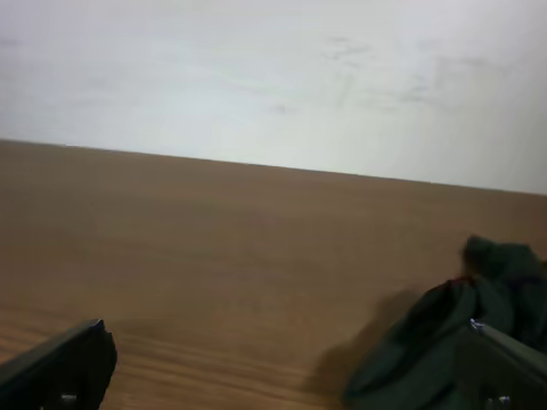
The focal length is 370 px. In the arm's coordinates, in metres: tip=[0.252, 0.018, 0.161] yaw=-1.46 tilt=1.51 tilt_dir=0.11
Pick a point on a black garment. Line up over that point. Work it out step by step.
Black garment: pixel (519, 296)
Going straight down, the gripper lands: below the image
Gap right in the image: about 0.192 m
Gap up in the image: about 0.153 m
Image right, in the arm's axes = (cos(yaw), sin(yaw)) = (cos(-1.46), sin(-1.46)) = (0.111, -0.994)
Image up, in the arm's axes = (-sin(yaw), cos(yaw)) = (0.994, 0.111)
Move = gap right * image right + gap up * image up = 0.192 * (0.111, -0.994) + 0.153 * (0.994, 0.111) = (0.173, -0.174) m
Target = tip + move = (0.252, 0.018) + (0.173, -0.174) = (0.425, -0.156) m
Distance to move = sqrt(0.173^2 + (-0.174)^2) = 0.245 m
Lined up before the move (within 0.02 m)? 0.245 >= 0.02, so no
